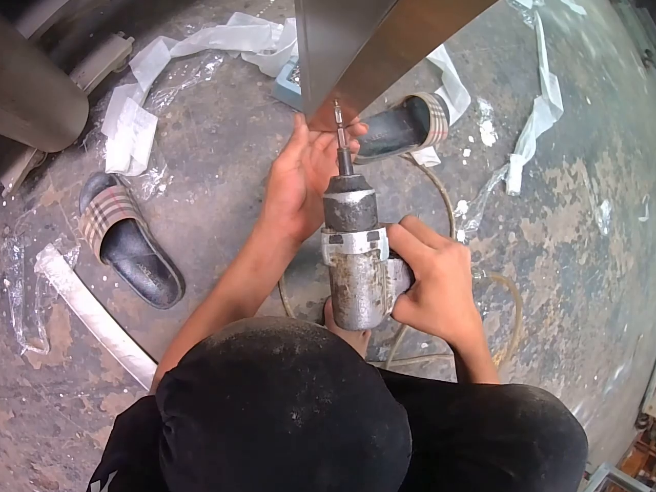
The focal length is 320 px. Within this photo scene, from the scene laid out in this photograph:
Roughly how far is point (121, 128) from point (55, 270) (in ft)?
0.922

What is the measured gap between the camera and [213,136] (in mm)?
494

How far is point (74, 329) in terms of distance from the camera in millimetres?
435

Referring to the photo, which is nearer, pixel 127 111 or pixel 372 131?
pixel 127 111

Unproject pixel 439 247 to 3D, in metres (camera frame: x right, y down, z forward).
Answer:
(0.099, 0.000, 0.266)

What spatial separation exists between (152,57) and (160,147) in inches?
6.58

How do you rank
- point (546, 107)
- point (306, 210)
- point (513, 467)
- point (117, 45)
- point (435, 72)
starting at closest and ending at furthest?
point (513, 467) → point (306, 210) → point (117, 45) → point (435, 72) → point (546, 107)

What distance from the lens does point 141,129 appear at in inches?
16.34

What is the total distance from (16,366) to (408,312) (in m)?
0.748

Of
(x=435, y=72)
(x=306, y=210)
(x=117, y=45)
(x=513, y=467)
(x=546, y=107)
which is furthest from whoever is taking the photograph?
(x=546, y=107)

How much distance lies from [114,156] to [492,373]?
61.8cm

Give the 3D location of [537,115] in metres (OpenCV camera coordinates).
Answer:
(0.628, -0.386, 0.720)

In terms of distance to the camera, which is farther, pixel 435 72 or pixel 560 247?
pixel 560 247

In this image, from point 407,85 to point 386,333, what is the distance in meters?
0.513

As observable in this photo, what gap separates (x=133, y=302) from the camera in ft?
1.542

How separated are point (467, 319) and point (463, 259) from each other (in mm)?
55

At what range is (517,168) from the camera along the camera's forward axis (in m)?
0.655

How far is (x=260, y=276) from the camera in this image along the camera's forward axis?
1.047 ft

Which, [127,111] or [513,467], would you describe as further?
[127,111]

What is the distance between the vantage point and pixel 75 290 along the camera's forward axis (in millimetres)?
422

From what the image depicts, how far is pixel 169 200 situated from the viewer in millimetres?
480

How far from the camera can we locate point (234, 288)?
0.313 metres

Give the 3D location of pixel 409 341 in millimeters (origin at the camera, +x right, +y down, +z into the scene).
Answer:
(174, 197, 628)
